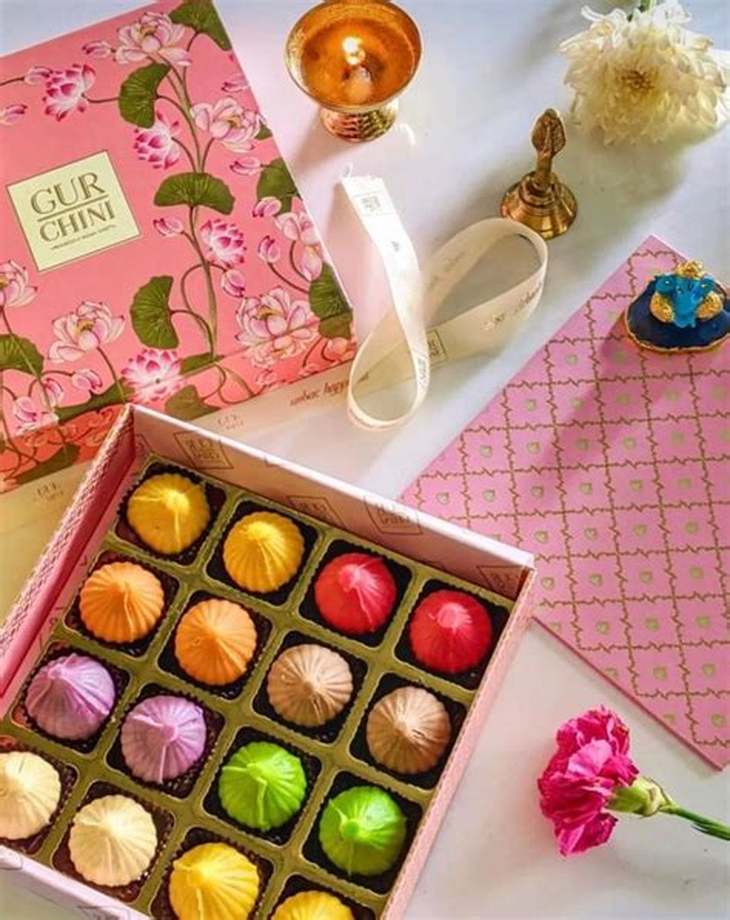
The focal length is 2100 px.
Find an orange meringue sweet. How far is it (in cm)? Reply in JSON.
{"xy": [216, 642], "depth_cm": 77.0}
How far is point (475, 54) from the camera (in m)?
0.895
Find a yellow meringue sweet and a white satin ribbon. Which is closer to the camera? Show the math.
Yellow meringue sweet: pixel (113, 840), depth ~ 74.5 cm
White satin ribbon: pixel (425, 302), depth ~ 85.6 cm
Compare the depths: 74.5 < 85.6
Answer: yellow meringue sweet
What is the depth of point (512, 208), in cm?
86.3
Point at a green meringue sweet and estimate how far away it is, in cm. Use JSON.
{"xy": [262, 785], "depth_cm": 75.2}
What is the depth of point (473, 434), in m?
0.846
